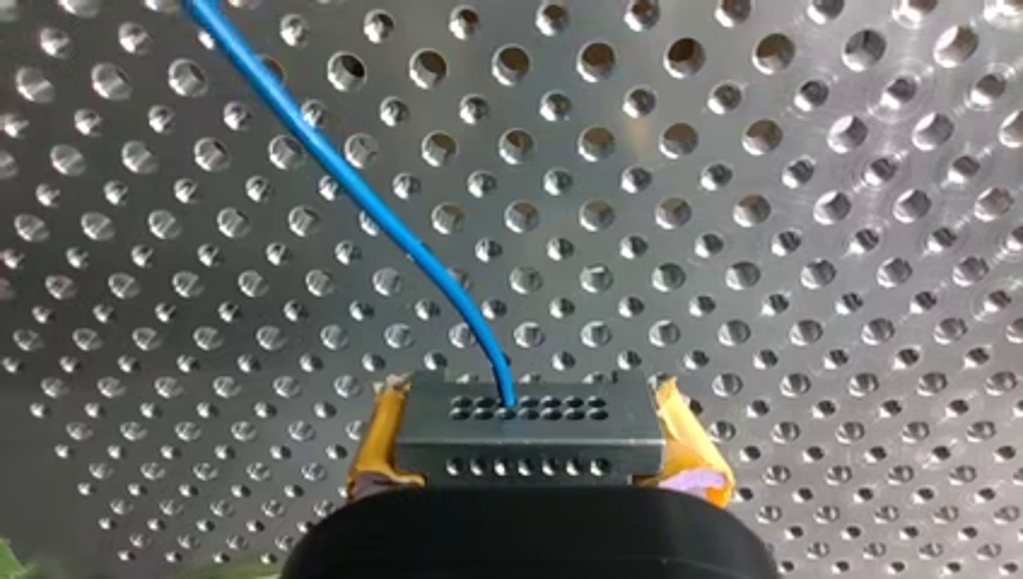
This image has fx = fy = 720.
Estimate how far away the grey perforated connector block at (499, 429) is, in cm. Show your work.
Actual size ~ 4.0 cm
Edges: (401, 429), (659, 429)
Size in the image = 659 - 401 = 258 px
Distance from the camera = focal length * actual size / size in the image = 720 * 4.0 / 258 = 11.2 cm
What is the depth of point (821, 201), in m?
0.19
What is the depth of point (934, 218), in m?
0.19
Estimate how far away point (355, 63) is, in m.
0.18
